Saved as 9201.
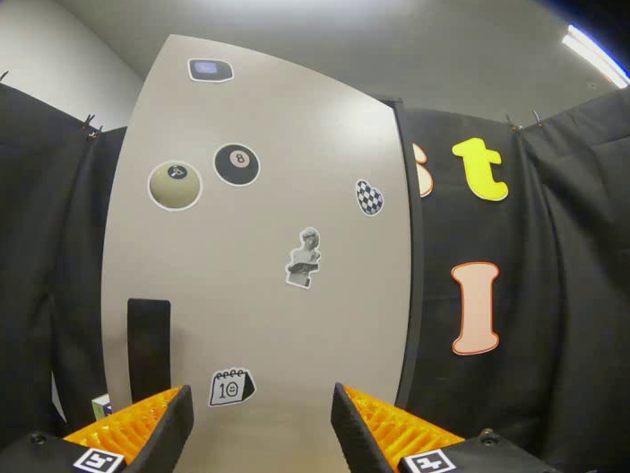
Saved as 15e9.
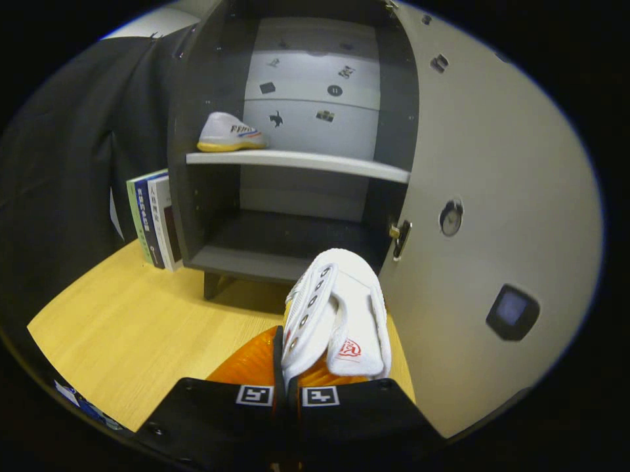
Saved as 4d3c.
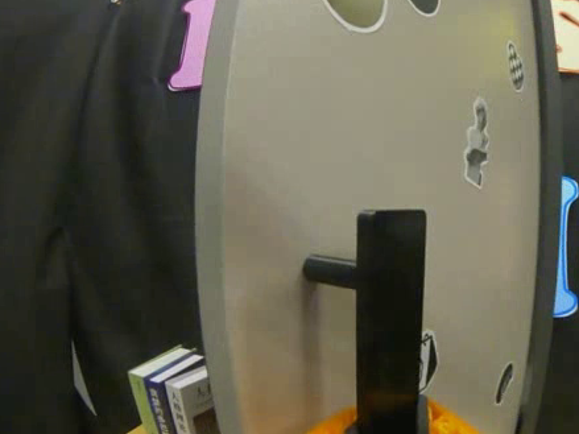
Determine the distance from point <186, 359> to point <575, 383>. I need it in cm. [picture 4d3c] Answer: I'd say 72.6 cm.
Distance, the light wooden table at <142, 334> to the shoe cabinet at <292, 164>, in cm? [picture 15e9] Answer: About 42.0 cm apart.
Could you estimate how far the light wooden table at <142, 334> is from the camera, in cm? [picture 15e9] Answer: The light wooden table at <142, 334> sits about 25.8 cm away.
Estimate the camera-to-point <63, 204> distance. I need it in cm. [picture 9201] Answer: Somewhere near 79.6 cm.
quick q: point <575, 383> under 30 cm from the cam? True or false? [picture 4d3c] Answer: False.
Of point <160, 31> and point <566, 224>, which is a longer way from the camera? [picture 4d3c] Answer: Point <160, 31>, by depth.
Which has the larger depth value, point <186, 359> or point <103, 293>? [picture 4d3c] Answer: Point <103, 293>, it's more distant.
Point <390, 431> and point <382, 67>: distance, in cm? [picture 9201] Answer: Estimated: 218.8 cm.
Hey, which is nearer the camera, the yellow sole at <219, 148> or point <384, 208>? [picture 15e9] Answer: The yellow sole at <219, 148> is in front.
